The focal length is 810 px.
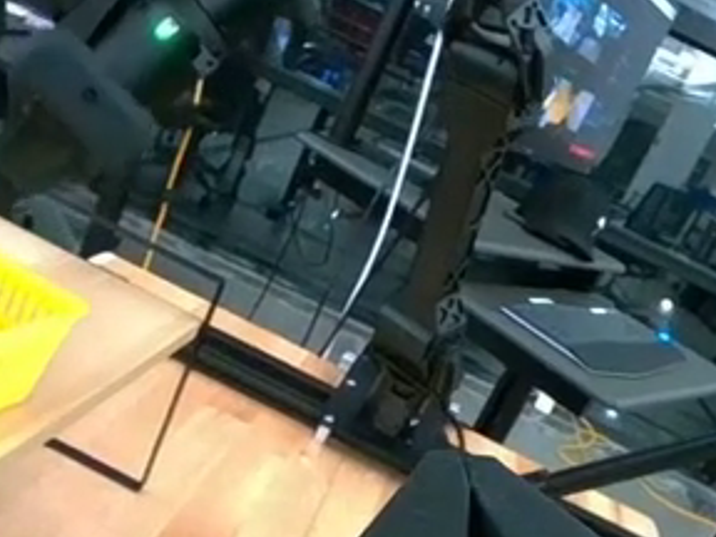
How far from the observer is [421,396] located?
791mm

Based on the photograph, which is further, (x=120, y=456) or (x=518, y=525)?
(x=120, y=456)

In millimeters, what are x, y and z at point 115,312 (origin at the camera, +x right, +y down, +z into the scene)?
(-157, 29, 527)

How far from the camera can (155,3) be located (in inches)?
14.90

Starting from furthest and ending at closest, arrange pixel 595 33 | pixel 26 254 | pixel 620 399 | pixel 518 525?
pixel 595 33 → pixel 620 399 → pixel 26 254 → pixel 518 525

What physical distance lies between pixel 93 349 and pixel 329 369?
1.630ft

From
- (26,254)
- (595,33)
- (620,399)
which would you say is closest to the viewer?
(26,254)

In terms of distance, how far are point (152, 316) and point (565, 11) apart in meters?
1.007

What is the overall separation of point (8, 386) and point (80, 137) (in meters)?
0.120

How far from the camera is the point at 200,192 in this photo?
11.287 feet

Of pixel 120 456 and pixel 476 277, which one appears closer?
pixel 120 456

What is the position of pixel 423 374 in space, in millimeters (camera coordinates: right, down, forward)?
(65, 104, 778)

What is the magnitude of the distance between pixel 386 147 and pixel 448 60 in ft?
3.241

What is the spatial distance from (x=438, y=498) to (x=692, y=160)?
11.808 feet

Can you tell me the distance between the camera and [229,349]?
0.894 meters

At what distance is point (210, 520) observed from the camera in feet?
2.018

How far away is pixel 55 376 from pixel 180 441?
11.34 inches

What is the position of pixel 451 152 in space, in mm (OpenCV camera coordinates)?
(75, -91, 655)

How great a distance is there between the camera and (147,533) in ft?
1.871

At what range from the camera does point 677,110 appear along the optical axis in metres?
3.372

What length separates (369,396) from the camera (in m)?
0.831

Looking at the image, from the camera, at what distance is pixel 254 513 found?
2.117 feet

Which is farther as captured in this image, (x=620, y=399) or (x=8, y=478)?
(x=620, y=399)
